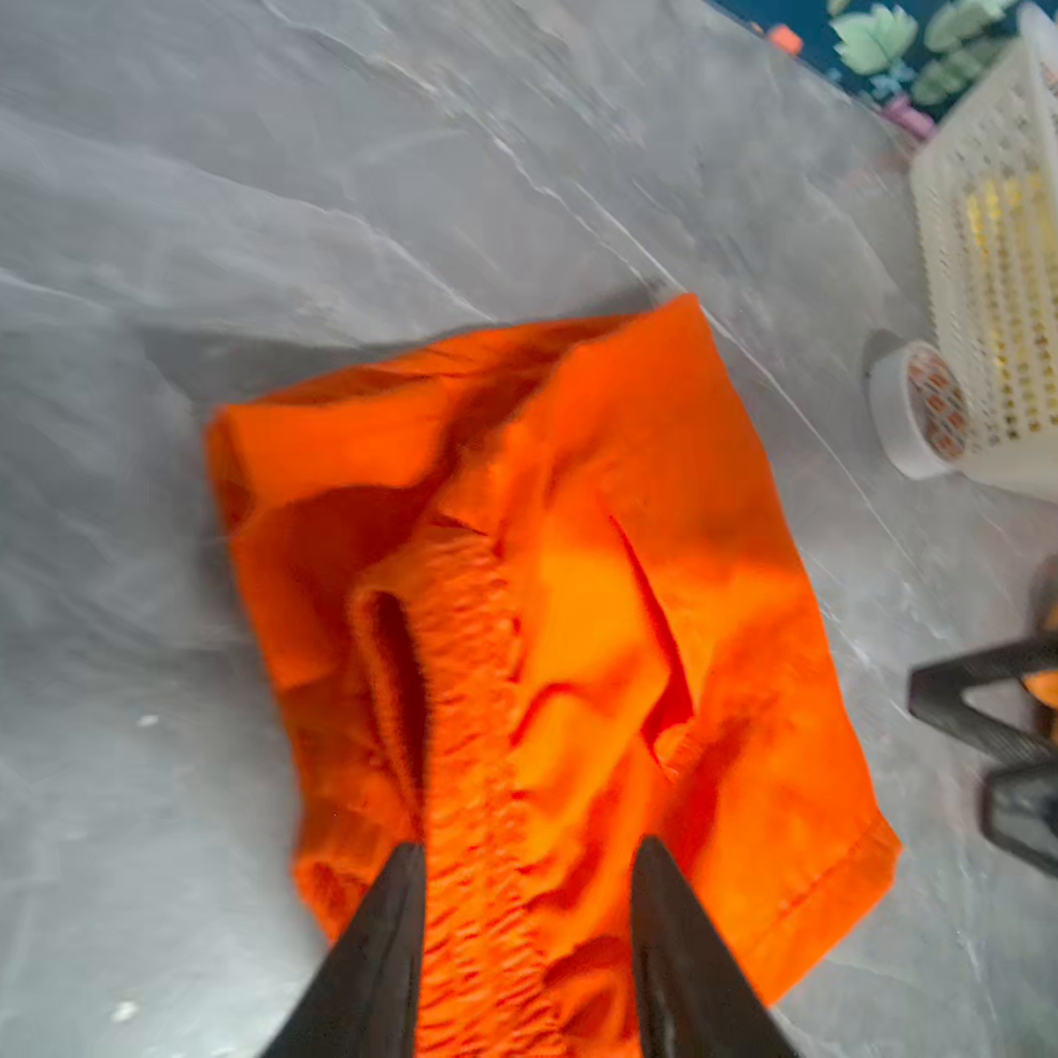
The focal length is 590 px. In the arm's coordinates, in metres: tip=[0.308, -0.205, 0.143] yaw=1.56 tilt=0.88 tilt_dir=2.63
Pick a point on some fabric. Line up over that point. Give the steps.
Fabric: pixel (528, 597)
Where the gripper would land: (389, 816)
Gap right in the image ≈ 0.047 m
Gap up in the image ≈ 0.060 m
Image right, in the arm's axes = (cos(yaw), sin(yaw)) = (cos(1.56), sin(1.56)) = (0.011, 1.000)
Image up, in the arm's axes = (-sin(yaw), cos(yaw)) = (-1.000, 0.011)
Move = gap right · image right + gap up · image up = 0.047 · (0.011, 1.000) + 0.060 · (-1.000, 0.011) = (-0.059, 0.048) m
New position = tip + move = (0.308, -0.205) + (-0.059, 0.048) = (0.249, -0.157) m
Length of the move = √((-0.059)² + 0.048²) = 0.076 m
Already lined up (within 0.02 m)? 0.076 ≥ 0.02, so no
